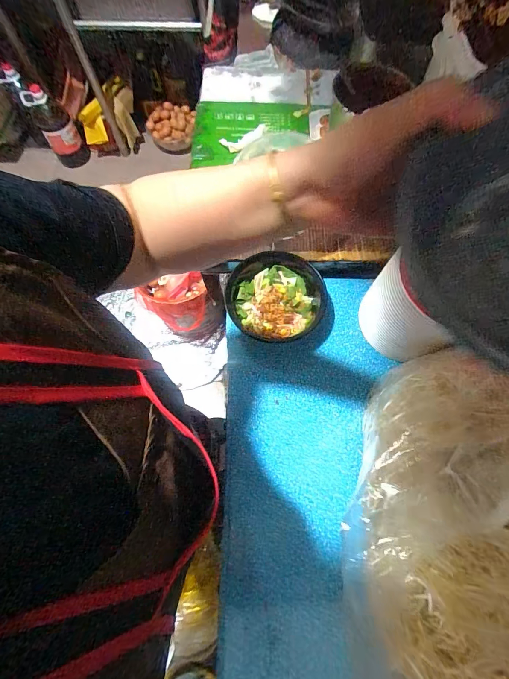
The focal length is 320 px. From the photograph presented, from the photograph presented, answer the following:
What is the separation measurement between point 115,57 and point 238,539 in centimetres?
179.9

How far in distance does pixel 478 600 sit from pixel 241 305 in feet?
1.447

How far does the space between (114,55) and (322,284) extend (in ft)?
4.934

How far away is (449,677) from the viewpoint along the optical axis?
0.289 metres

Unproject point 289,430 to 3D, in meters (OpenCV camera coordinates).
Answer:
(0.055, 0.142, 0.496)

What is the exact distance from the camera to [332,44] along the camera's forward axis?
786 mm

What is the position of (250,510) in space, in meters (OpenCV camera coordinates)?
(-0.006, 0.247, 0.459)

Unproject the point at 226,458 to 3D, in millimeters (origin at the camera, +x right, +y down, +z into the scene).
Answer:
(-42, 179, 480)

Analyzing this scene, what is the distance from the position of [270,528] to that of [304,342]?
0.933ft

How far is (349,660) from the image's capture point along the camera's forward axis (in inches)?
15.85

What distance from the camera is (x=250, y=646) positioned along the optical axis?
40.8 cm

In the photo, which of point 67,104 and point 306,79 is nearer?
point 306,79

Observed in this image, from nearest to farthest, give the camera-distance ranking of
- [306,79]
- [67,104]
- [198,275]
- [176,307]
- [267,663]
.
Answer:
[267,663]
[306,79]
[176,307]
[198,275]
[67,104]

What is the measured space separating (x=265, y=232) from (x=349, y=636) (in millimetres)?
510

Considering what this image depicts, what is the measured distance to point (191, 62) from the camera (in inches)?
47.18

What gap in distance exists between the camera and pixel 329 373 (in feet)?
1.727

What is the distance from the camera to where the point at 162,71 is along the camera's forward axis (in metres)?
1.329

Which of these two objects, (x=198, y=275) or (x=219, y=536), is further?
(x=198, y=275)

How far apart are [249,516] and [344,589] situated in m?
0.157

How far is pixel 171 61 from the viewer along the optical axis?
1251 millimetres

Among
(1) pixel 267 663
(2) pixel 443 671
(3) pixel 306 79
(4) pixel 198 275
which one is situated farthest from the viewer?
(4) pixel 198 275

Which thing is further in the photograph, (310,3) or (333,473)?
(310,3)

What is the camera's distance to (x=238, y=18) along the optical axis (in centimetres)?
93.7
